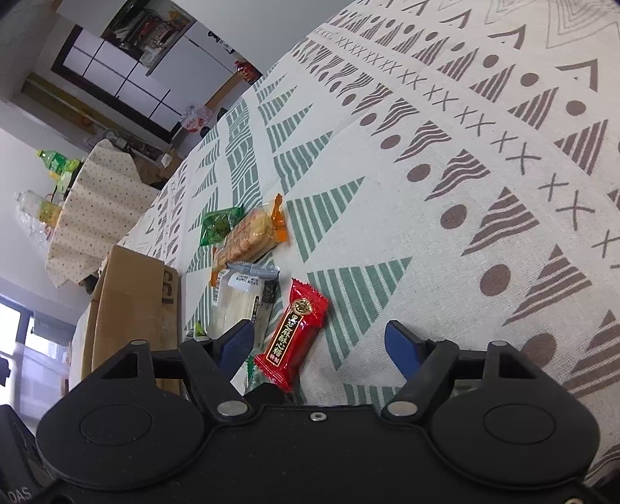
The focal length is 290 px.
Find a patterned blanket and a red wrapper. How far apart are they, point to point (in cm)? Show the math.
Patterned blanket: at (438, 145), depth ≈ 17.9 cm
Red wrapper: at (300, 322), depth ≈ 17.7 cm
Gap in the image plane ≈ 15.1 cm
Depth gap = 17.9 − 17.7 = 0.2 cm
Distance = √(gap in the image plane² + depth gap²) = √(15.1² + 0.2²) = 15.1 cm
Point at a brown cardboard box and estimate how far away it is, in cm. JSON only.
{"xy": [134, 303], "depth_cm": 26.6}
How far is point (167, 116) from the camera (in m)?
2.705
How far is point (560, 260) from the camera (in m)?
0.100
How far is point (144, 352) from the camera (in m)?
0.076
